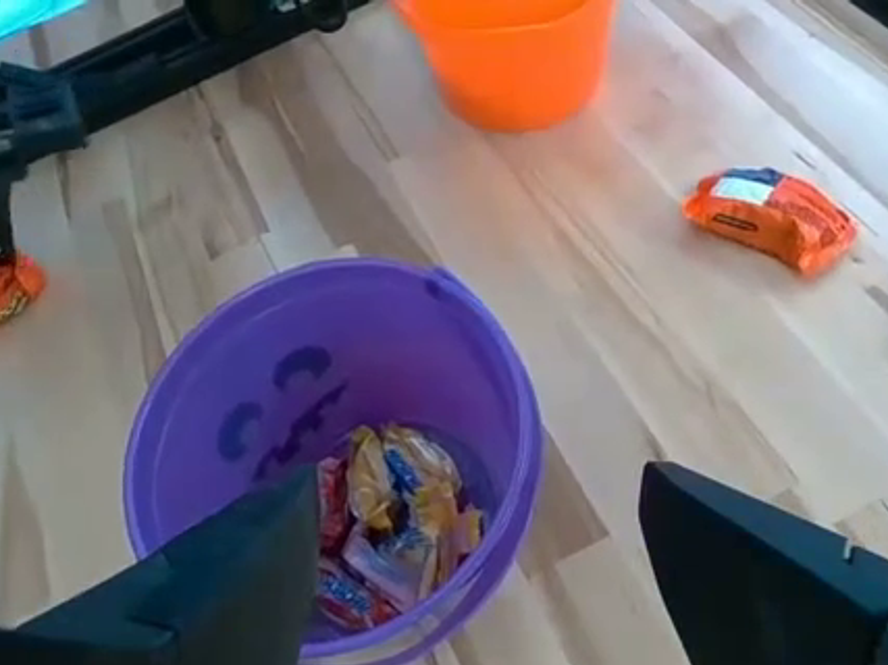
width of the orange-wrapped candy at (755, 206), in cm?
About 4.0 cm, judging by the image.
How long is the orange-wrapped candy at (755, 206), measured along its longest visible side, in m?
It's 0.081 m long.
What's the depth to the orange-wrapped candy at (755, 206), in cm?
Close to 35.0 cm.
